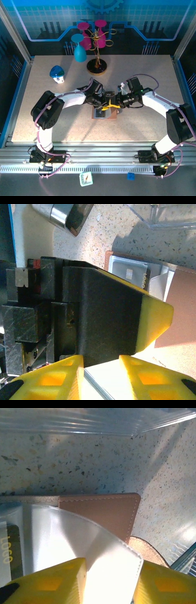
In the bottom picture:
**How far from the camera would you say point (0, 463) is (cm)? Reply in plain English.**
Point (0, 463) sits 7.5 cm from the camera.

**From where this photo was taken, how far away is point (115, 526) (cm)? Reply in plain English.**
The camera is separated from point (115, 526) by 12.4 cm.

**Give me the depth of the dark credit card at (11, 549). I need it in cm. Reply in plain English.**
Along the camera's viewing axis, the dark credit card at (11, 549) is 8.0 cm out.

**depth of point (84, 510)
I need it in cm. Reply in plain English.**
In this image, the depth of point (84, 510) is roughly 10.2 cm.

